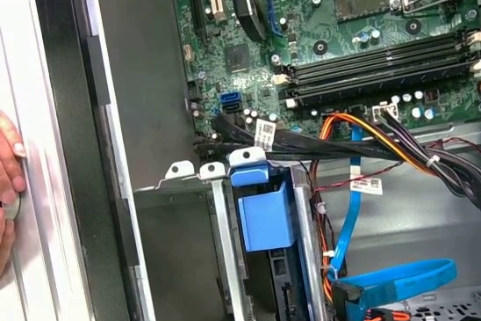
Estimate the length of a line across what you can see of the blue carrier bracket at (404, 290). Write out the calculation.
Real size: about 6.2 cm
Edges: (334, 305), (452, 280)
Apparent size = sqrt((452 - 334)^2 + (305 - 280)^2) = 121 px
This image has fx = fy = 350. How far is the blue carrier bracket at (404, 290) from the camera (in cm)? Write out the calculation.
Depth = focal length * real size / apparent size = 350 * 6.2 / 121 = 17.9 cm
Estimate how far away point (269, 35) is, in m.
0.29
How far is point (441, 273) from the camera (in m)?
0.18
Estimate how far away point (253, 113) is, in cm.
29.2
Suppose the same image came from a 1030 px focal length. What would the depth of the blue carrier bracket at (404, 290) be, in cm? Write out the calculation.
Depth = focal length * real size / apparent size = 1030 * 6.2 / 121 = 52.8 cm
